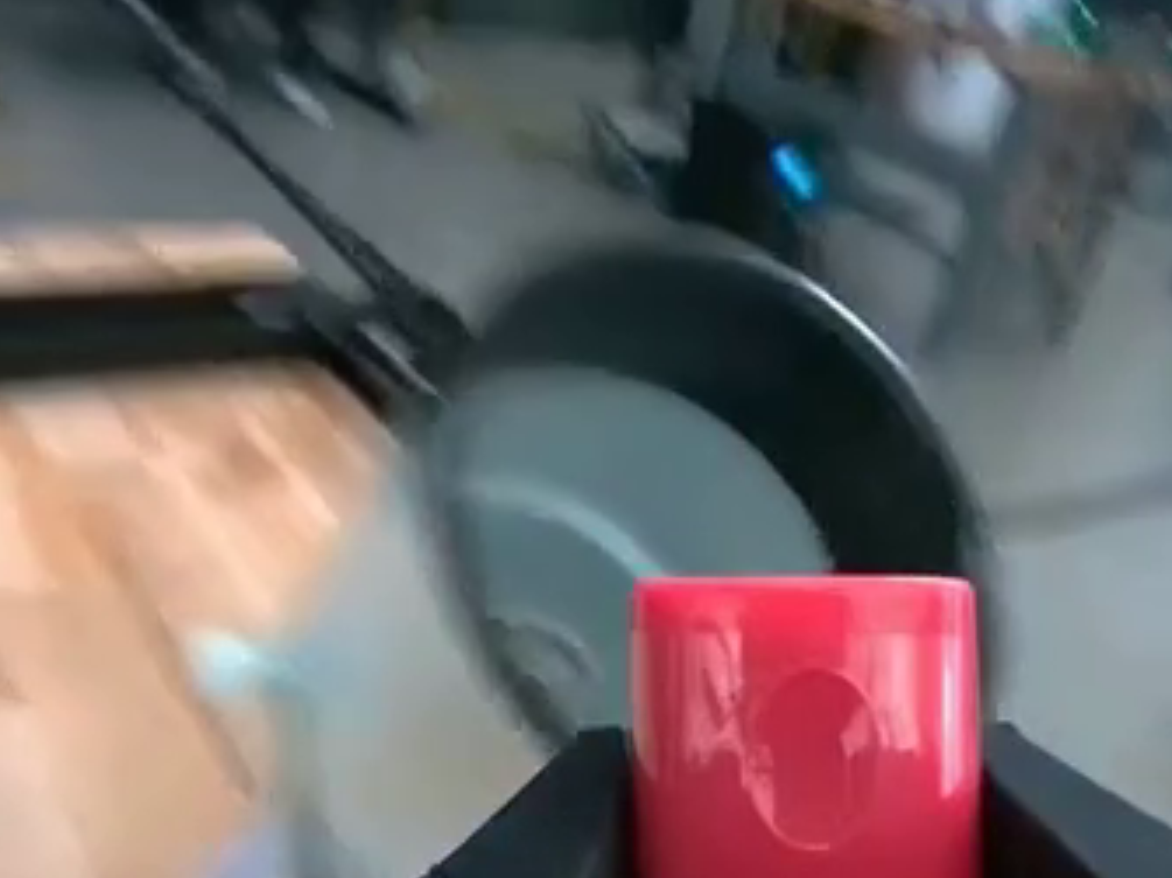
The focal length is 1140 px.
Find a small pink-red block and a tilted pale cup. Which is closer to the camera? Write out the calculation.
Small pink-red block: at (802, 792), depth ≈ 8.8 cm
Tilted pale cup: at (645, 466), depth ≈ 22.4 cm
Comparison: 8.8 < 22.4
Closer to the camera: small pink-red block
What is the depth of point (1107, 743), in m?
1.984
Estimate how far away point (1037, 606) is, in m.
2.321
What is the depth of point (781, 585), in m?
0.092
